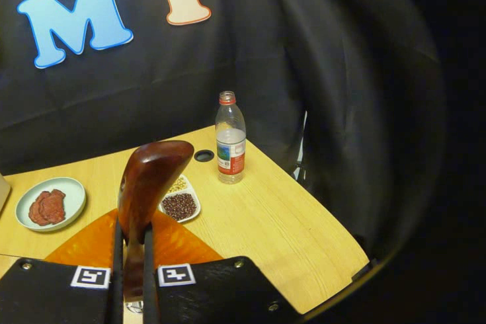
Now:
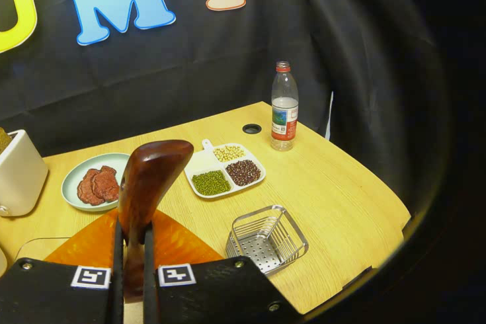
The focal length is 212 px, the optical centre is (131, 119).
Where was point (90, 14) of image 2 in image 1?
[46, 37]
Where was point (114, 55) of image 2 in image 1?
[72, 76]
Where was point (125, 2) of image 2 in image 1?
[80, 22]
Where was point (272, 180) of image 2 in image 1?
[207, 217]
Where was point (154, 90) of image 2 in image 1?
[110, 111]
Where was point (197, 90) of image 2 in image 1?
[155, 111]
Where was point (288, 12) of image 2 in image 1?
[260, 23]
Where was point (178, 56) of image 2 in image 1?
[134, 76]
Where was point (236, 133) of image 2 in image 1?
hidden
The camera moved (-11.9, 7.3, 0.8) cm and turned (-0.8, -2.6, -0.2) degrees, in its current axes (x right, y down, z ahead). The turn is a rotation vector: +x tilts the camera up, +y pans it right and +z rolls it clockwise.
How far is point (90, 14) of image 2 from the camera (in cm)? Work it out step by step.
Same point in image 1: (46, 37)
Lens distortion: too large to triangulate
Estimated depth ≈ 62.2 cm
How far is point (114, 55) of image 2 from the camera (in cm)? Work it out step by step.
Same point in image 1: (72, 76)
Lens distortion: too large to triangulate
Estimated depth ≈ 68.0 cm
